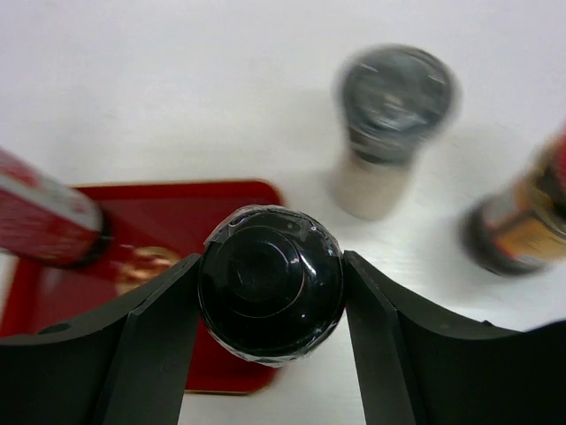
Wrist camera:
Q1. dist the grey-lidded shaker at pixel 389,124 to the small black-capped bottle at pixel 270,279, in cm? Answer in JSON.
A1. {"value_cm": 10.7}

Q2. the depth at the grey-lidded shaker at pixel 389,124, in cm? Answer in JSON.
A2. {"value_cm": 17.6}

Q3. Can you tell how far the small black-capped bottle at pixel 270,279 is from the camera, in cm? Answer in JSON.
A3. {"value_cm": 11.5}

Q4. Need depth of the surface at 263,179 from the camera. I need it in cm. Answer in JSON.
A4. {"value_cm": 31.5}

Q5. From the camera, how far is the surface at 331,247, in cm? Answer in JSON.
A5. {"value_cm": 12.9}

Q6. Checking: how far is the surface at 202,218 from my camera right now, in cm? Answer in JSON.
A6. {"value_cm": 30.5}

